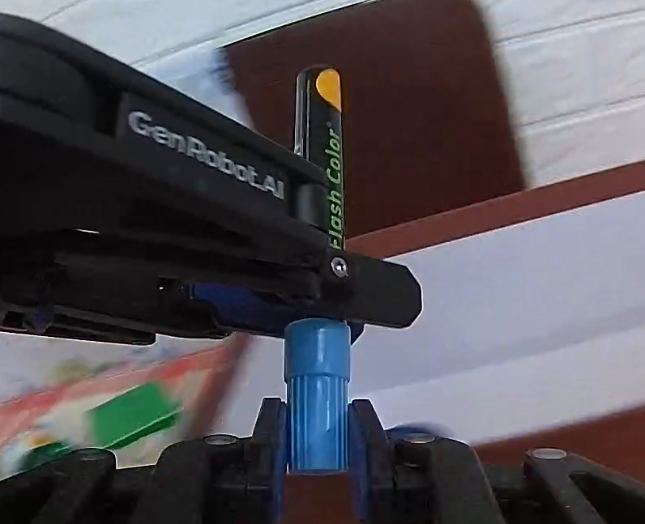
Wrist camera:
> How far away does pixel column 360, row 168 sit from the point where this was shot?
480 millimeters.
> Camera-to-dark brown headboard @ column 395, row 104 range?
465 millimeters.
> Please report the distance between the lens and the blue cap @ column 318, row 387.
126 millimeters.
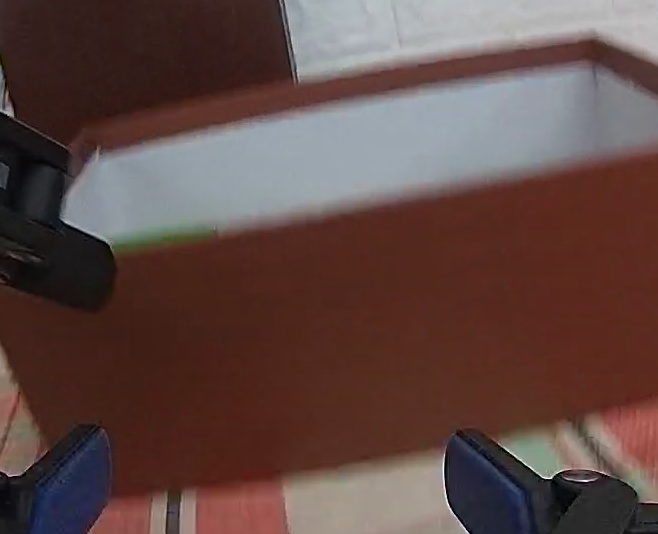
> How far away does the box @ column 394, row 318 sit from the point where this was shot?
219 millimeters.
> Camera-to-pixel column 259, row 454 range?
243 millimeters.
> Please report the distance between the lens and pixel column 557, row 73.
367 millimeters.
